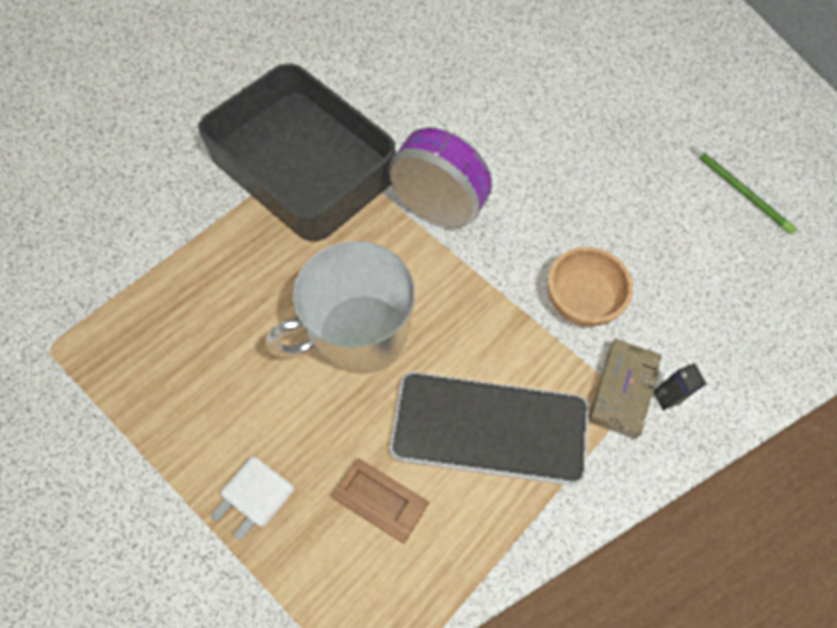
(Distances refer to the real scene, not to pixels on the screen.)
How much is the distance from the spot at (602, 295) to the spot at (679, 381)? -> ~10.9 cm
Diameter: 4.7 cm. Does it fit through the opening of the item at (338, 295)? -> Yes
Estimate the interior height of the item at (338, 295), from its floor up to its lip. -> ~6.9 cm
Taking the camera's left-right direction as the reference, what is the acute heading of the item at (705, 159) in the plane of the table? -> ~50 degrees
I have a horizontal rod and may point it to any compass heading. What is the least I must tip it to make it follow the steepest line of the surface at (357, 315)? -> ~0 degrees
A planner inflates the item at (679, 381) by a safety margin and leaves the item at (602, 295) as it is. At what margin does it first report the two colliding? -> ~6.4 cm
